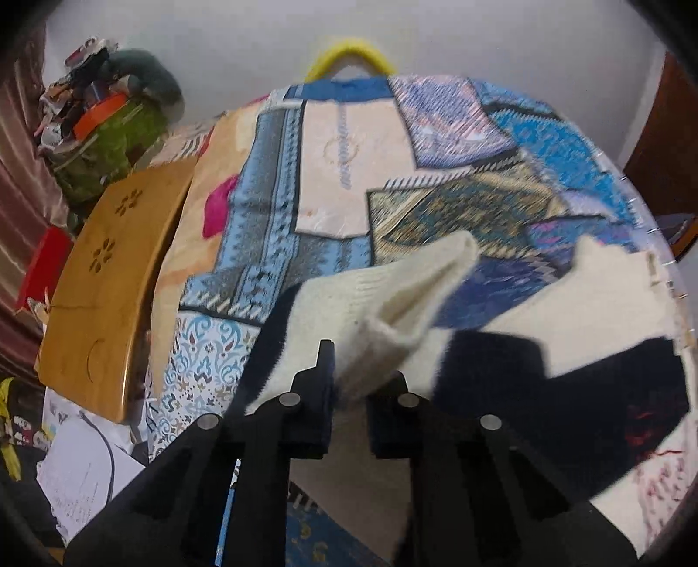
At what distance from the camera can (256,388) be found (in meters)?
0.146

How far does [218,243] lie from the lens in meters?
0.290

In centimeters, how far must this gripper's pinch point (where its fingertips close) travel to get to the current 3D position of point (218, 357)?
12.1

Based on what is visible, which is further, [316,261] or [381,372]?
[316,261]

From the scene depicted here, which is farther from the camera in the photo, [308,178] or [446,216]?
[308,178]

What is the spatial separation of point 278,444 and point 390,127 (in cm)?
43.5

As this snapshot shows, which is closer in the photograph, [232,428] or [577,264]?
[232,428]

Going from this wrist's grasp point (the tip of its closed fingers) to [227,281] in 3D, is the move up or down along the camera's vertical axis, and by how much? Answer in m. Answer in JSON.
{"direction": "up", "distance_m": 0.035}

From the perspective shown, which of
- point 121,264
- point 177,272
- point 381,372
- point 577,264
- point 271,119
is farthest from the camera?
point 271,119

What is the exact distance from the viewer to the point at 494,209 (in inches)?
10.50

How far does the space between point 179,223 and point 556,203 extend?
1.714 ft

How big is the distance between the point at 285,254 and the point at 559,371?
28.0 centimetres

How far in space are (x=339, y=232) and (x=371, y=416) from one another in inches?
10.36

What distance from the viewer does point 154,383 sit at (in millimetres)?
203

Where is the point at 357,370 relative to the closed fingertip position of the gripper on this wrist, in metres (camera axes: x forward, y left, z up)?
(-0.043, -0.003, 0.005)

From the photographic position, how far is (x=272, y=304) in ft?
0.777

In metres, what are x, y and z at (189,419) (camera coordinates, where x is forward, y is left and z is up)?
(0.158, 0.123, -0.106)

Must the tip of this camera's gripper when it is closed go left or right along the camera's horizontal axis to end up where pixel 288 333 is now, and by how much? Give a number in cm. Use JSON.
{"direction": "left", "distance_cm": 4.1}

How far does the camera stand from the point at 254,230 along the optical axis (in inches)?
11.71

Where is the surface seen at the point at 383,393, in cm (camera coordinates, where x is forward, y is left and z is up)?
(8.5, -1.1, -3.8)

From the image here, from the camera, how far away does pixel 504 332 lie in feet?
0.460

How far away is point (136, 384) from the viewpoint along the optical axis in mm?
263

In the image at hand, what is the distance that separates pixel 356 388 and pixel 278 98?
524mm

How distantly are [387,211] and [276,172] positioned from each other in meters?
0.161

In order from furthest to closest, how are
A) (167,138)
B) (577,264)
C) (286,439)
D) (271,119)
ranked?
1. (167,138)
2. (271,119)
3. (577,264)
4. (286,439)

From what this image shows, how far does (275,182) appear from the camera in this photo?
0.327 meters

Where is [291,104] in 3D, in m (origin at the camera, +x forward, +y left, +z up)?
(0.395, 0.105, 0.315)
